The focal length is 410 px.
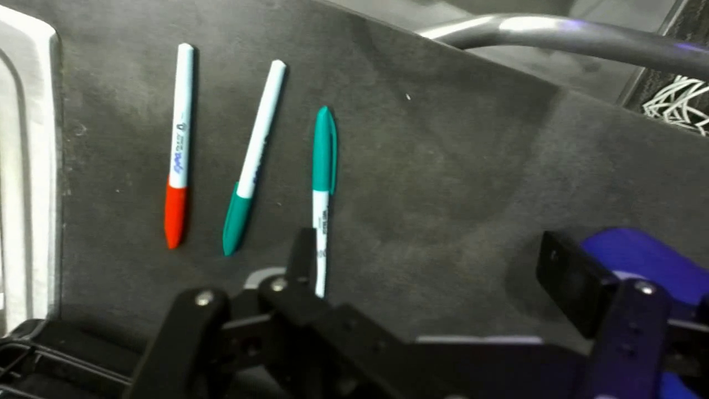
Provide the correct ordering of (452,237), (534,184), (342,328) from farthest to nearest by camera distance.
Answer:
(452,237)
(534,184)
(342,328)

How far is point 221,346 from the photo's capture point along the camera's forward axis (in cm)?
10.1

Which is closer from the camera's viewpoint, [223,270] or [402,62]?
[402,62]

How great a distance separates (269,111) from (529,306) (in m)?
0.231

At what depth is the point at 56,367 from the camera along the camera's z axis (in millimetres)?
285

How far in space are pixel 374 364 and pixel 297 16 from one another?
0.207 meters

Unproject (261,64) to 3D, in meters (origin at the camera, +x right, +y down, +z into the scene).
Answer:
(-0.056, -0.080, 0.242)

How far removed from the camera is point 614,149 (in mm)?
249

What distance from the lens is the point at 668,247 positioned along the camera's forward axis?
247 millimetres

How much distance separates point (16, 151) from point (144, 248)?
10.6 centimetres

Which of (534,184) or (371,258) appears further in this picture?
(371,258)

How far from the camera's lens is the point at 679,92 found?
40.32 inches

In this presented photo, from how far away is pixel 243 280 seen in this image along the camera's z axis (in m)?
0.311

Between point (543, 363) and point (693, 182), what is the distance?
0.797 ft

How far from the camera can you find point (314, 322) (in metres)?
0.091

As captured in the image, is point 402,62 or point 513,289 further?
point 513,289

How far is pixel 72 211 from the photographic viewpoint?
29.7cm

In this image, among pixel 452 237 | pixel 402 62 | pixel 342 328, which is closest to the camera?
pixel 342 328

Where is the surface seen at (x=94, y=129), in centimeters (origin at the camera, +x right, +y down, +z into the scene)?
(-17.2, -4.6, 26.9)

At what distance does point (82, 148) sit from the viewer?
276mm

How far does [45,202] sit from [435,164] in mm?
279

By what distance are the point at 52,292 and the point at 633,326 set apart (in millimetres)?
390

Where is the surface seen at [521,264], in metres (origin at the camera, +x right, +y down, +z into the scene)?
(0.117, 0.046, 0.286)
